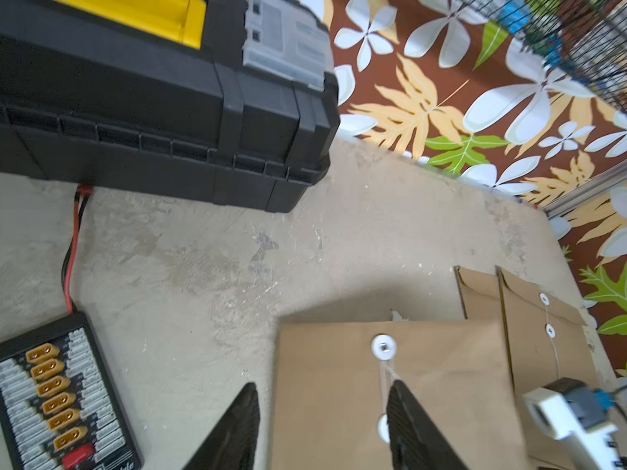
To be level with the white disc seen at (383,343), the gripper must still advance 13 cm.
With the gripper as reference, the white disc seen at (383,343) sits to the right.
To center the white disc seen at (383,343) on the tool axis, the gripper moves 5 cm right and 11 cm down.
